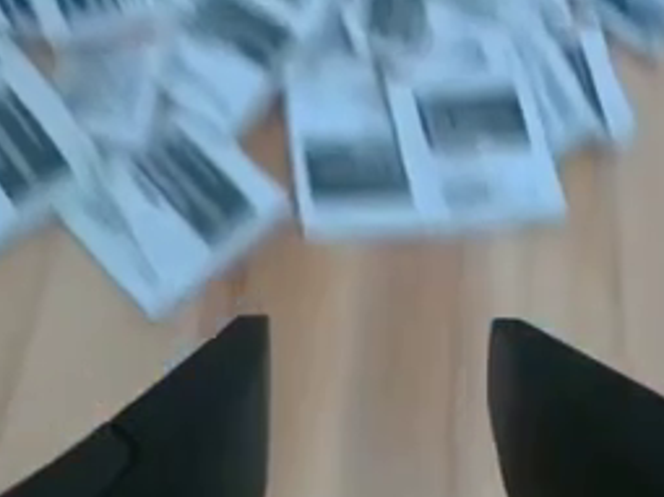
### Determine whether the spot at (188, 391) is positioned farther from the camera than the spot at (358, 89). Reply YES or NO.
NO.

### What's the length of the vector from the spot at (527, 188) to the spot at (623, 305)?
0.048 metres.

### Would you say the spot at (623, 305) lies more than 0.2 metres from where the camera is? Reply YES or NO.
YES.

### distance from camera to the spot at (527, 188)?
0.281 metres.

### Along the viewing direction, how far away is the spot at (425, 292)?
0.261 metres.

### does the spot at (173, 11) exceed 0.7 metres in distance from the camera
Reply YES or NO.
NO.

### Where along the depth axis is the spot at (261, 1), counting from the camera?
0.287 metres.

